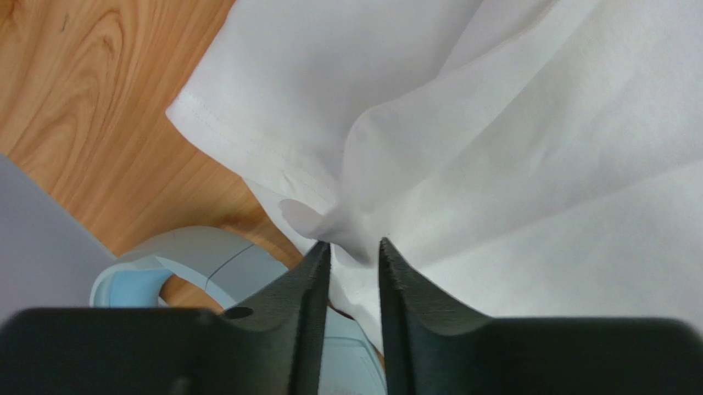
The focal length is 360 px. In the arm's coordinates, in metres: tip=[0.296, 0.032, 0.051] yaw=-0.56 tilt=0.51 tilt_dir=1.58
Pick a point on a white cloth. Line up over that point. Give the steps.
White cloth: at (474, 128)
Where the gripper would land: (355, 244)
Error right in the picture ≈ 0.041 m
Error up in the picture ≈ 0.045 m
Picture right, in the arm's axes = (cos(yaw), sin(yaw)) = (cos(-0.56), sin(-0.56)) = (0.847, -0.531)
Picture up, in the arm's axes = (-sin(yaw), cos(yaw)) = (0.531, 0.847)
Move = error right * picture right + error up * picture up = 0.041 * (0.847, -0.531) + 0.045 * (0.531, 0.847) = (0.059, 0.016) m
Goal = tip + move = (0.296, 0.032) + (0.059, 0.016) = (0.355, 0.048) m
Length of the move = sqrt(0.059^2 + 0.016^2) = 0.061 m
Lined up before moving (within 0.02 m)? 0.061 >= 0.02, so no
